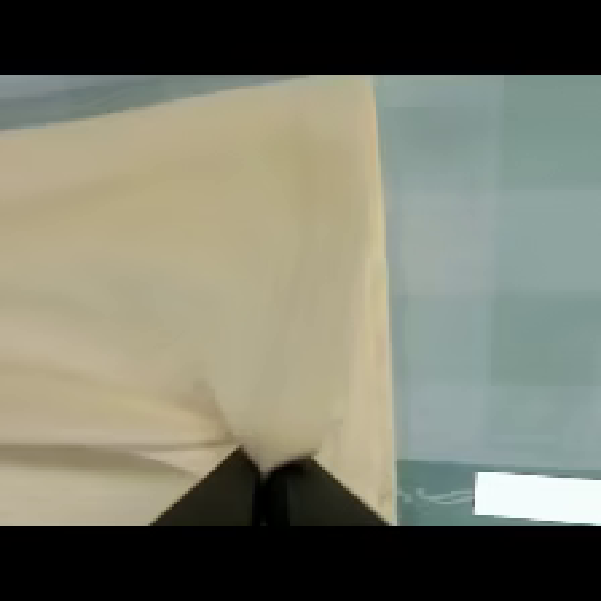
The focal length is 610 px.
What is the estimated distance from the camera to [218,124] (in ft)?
0.782

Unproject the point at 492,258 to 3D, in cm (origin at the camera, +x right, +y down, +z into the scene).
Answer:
(8.9, -2.9, 23.8)

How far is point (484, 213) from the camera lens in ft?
0.761

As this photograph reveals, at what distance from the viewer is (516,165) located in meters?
0.223

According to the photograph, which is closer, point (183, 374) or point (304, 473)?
point (304, 473)

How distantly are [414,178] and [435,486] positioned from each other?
138 millimetres

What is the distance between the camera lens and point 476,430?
10.46 inches

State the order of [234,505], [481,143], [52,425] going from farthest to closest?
1. [52,425]
2. [481,143]
3. [234,505]

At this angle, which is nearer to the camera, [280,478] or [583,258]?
[280,478]

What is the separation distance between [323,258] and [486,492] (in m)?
0.129

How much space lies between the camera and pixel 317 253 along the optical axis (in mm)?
251

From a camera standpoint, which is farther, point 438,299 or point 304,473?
point 438,299

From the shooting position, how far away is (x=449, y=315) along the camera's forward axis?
0.817 feet

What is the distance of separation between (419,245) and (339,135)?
5.3 cm

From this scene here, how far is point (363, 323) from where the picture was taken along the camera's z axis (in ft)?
0.843

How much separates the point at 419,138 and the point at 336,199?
0.124 ft

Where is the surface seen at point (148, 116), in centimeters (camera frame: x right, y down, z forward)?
(-4.4, -8.6, 24.3)

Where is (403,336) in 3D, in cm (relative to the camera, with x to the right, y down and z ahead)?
(6.0, 0.1, 25.6)

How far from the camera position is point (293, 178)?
243mm

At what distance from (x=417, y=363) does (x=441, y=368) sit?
1.0cm

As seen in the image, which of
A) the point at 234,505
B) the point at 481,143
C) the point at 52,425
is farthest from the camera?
the point at 52,425

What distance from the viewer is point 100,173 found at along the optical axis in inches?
9.92

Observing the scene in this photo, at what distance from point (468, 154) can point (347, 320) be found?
7.9 cm
